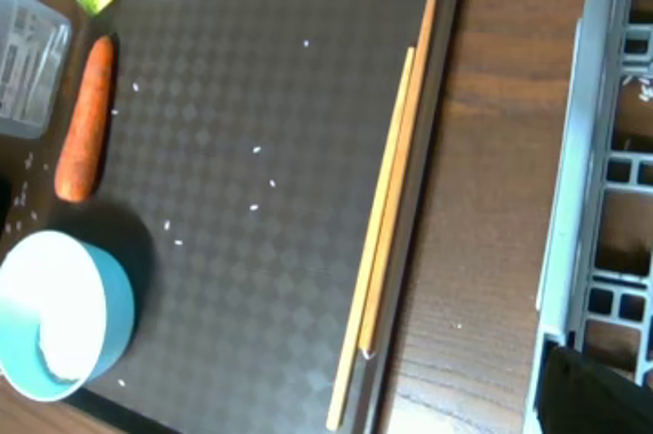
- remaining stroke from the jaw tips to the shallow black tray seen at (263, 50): 13.8 in
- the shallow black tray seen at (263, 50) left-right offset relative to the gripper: 0.2 in left
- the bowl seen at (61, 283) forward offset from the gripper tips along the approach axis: 12.3 in
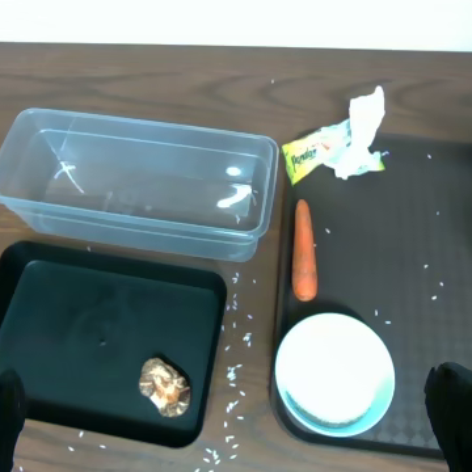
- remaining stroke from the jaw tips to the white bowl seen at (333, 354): 11.3 in
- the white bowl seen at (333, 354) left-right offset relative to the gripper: 4.5 in right
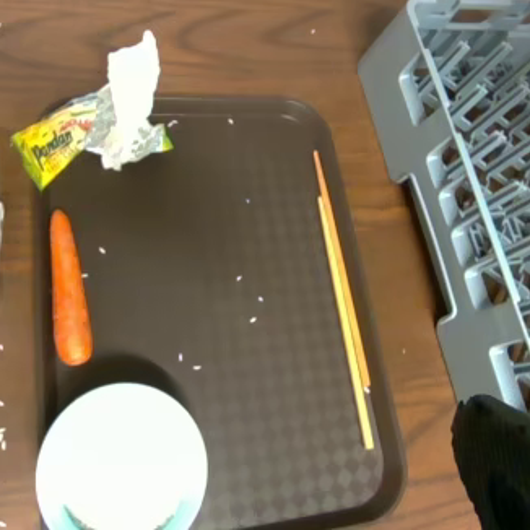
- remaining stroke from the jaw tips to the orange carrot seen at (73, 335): 10.5 in
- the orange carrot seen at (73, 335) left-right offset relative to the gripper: 4.1 in left
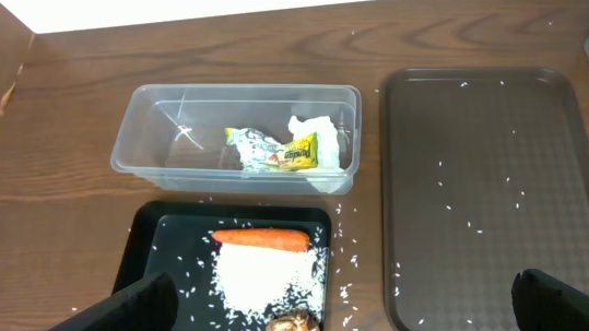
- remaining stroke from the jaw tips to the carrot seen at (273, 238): 12.0 in
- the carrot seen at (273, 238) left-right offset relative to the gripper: 3.7 in left
